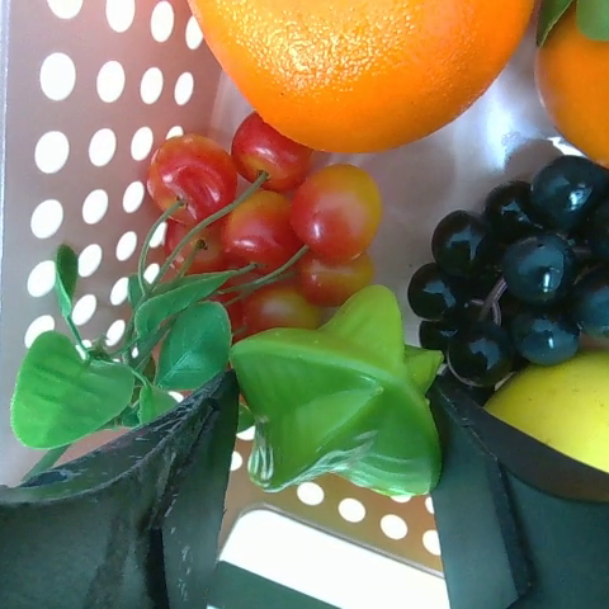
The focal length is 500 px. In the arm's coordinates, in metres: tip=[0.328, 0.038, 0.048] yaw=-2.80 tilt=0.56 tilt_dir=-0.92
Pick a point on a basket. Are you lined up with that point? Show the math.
Basket: pixel (60, 140)
Where the gripper would land: (332, 376)
Gap right in the image ≈ -0.051 m
Gap up in the image ≈ 0.067 m
Image right, in the arm's axes = (cos(yaw), sin(yaw)) = (cos(-2.80), sin(-2.80)) = (-0.942, -0.335)
Image up, in the arm's axes = (-sin(yaw), cos(yaw)) = (0.335, -0.942)
Move = gap right · image right + gap up · image up = -0.051 · (-0.942, -0.335) + 0.067 · (0.335, -0.942) = (0.070, -0.046) m
Goal = tip + move = (0.328, 0.038) + (0.070, -0.046) = (0.398, -0.008) m
Length of the move = √(0.070² + (-0.046)²) = 0.084 m
Lined up (within 0.02 m)? 0.084 ≥ 0.02, so no
